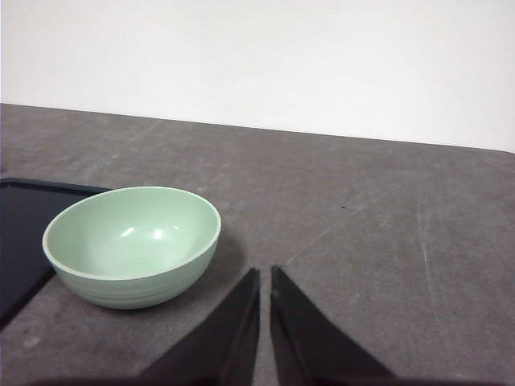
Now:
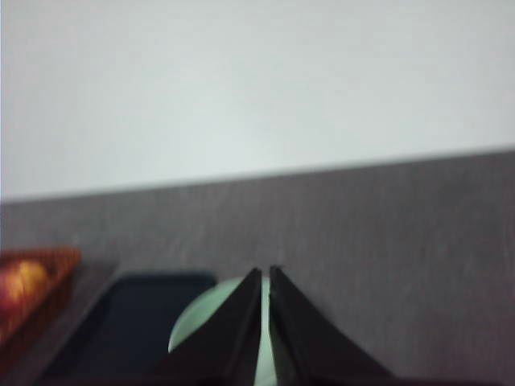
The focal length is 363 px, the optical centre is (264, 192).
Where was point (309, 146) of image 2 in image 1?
[251, 101]
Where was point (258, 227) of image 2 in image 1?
[181, 163]
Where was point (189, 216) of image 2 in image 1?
[104, 141]
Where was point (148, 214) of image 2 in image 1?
[55, 131]
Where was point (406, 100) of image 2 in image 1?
[353, 74]
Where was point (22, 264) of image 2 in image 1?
out of view
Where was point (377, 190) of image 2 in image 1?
[310, 153]
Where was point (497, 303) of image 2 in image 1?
[406, 254]
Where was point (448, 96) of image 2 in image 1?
[391, 79]
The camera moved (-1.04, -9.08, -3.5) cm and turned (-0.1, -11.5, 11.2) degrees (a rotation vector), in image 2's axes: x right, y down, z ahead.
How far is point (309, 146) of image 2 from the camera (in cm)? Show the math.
Match in image 1: (251, 101)
Lens distortion: small
Without the rotation = (251, 101) rotated by (0.1, 11.5, -11.2) degrees = (306, 97)
Parallax in y = 97 - 146 = -49 px
Pixels from centre = 97 - 192 = -95 px
Depth = (focal length × move down - pixels from centre × move ahead) / parallax = (363 × (-9.08) - (-95) × (-3.5)) / (-49) = (-3296.04 - 332.5) / (-49) = -3628.54 / (-49) = 74.1 cm
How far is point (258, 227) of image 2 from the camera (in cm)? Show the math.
Match in image 1: (181, 163)
Lens distortion: small
Without the rotation = (181, 163) rotated by (0.1, 11.5, -11.2) degrees = (251, 172)
Parallax in y = 172 - 227 = -55 px
Pixels from centre = 172 - 192 = -20 px
Depth = (focal length × move down - pixels from centre × move ahead) / parallax = (363 × (-9.08) - (-20) × (-3.5)) / (-55) = (-3296.04 - 70) / (-55) = -3366.04 / (-55) = 61.2 cm
